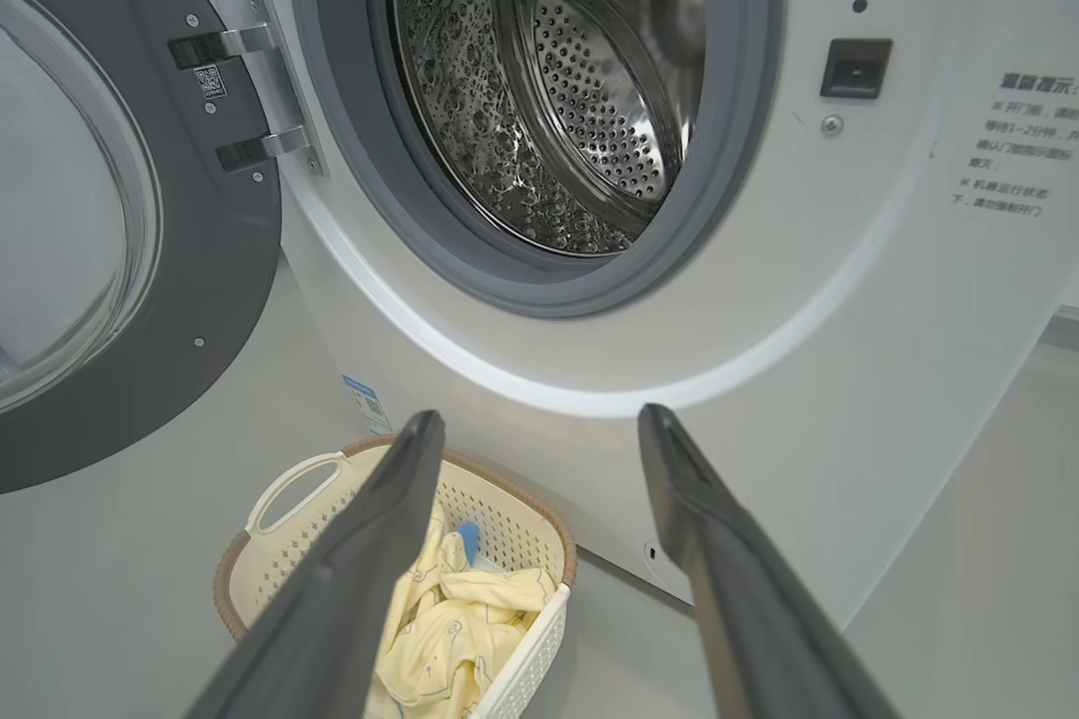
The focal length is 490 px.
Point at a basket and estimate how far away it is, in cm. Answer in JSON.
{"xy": [528, 540], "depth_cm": 46.0}
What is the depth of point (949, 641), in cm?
42.7
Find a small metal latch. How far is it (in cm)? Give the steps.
Position in the image: (204, 48)
Endpoints: (171, 56), (273, 33)
Apparent size = √((273 - 171)² + (56 - 33)²) = 105 px
Actual size ≈ 6.8 cm
Distance from the camera = focal length · actual size / apparent size = 490 · 6.8 / 105 = 31.7 cm
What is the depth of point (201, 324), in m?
0.400
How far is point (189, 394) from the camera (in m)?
0.421
